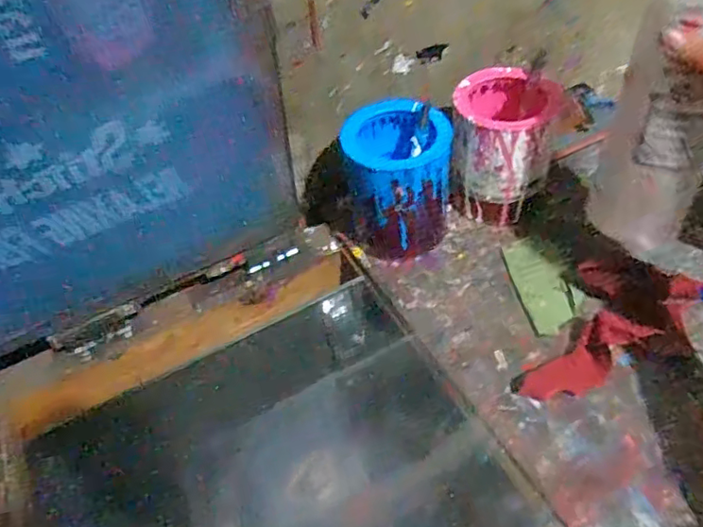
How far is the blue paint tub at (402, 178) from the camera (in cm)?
62.3
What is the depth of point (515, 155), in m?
0.599
